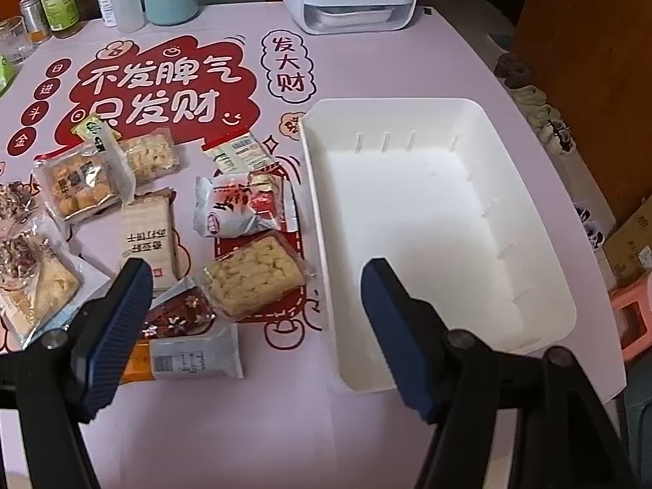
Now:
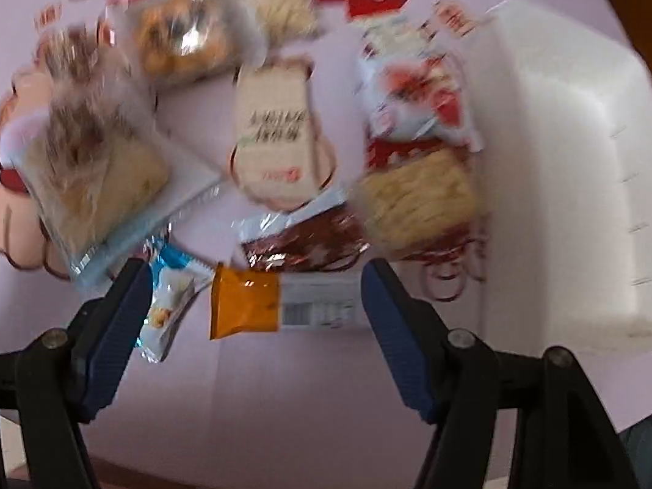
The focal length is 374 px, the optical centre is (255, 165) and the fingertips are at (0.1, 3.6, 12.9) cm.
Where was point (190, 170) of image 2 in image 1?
[93, 276]
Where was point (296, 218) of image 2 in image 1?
[159, 300]
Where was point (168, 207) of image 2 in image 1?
[79, 302]
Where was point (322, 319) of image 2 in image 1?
[181, 366]
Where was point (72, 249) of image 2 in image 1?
[21, 334]
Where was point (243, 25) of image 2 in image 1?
[119, 172]
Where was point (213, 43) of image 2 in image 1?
[101, 187]
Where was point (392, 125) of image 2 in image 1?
[216, 228]
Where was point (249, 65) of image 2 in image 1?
[126, 200]
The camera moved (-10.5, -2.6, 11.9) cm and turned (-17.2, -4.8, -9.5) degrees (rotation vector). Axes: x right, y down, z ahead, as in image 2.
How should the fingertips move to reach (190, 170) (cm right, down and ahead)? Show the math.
Match in image 1: (93, 276)
Lens distortion: too large to triangulate
Estimated depth ~ 27.8 cm
Right of the camera = (x - centre x) * depth / focal length = (190 - 255) * 27.8 / 374 = -4.8 cm
Down from the camera = (y - centre y) * depth / focal length = (170 - 165) * 27.8 / 374 = 0.4 cm
Offset = (right, down, depth) - fingertips = (-4.8, 0.4, 27.8) - (0.1, 3.6, 12.9) = (-4.9, -3.2, 14.9) cm
Would closing now pinch that exact spot? no
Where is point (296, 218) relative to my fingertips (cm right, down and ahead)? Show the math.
Match in image 1: (159, 300)
Lens distortion: too large to triangulate
Estimated depth ~ 25.9 cm
Right of the camera = (x - centre x) * depth / focal length = (296 - 255) * 25.9 / 374 = 2.8 cm
Down from the camera = (y - centre y) * depth / focal length = (218 - 165) * 25.9 / 374 = 3.7 cm
Offset = (right, down, depth) - fingertips = (2.8, 3.7, 25.9) - (0.1, 3.6, 12.9) = (2.7, 0.1, 13.0) cm
Would closing now pinch that exact spot? no
